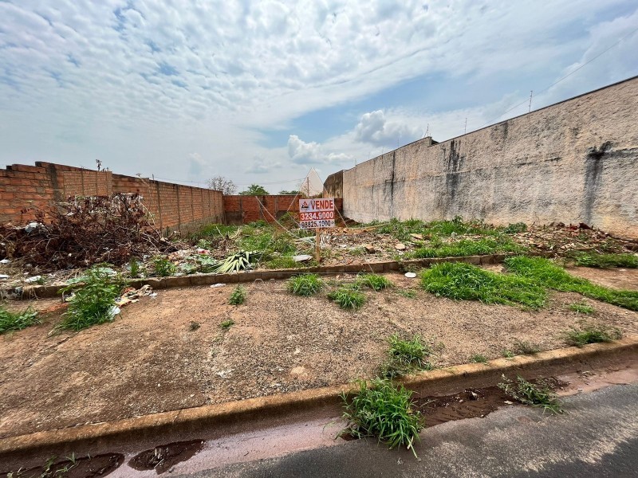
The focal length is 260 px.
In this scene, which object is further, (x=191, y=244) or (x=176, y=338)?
(x=191, y=244)

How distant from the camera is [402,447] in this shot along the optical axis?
1.53 metres

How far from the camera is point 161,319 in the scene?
302cm

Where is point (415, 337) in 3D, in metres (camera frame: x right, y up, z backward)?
(0.92, -0.94, -2.49)

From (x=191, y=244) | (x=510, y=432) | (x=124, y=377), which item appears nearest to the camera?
(x=510, y=432)

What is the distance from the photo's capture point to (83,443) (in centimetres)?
160

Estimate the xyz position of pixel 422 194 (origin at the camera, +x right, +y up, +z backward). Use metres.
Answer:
(4.01, 1.72, -10.18)

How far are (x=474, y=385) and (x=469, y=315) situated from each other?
1103 millimetres

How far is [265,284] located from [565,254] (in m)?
5.44

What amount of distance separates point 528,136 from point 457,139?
2.22 m

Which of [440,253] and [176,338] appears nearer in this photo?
[176,338]

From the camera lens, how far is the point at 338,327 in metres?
2.78

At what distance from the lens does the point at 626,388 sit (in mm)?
1968

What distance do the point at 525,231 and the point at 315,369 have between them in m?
6.74

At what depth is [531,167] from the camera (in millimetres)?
6480

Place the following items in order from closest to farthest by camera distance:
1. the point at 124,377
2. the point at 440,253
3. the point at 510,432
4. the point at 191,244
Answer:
the point at 510,432 < the point at 124,377 < the point at 440,253 < the point at 191,244

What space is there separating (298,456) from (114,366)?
5.79 ft

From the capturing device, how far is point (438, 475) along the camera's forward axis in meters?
1.37

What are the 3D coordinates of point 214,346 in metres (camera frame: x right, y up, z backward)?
(-0.97, -1.01, -2.44)

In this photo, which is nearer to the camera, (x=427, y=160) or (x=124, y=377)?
(x=124, y=377)

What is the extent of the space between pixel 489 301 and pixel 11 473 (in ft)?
14.1

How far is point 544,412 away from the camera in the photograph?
1769mm

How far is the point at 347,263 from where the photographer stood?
4.87m
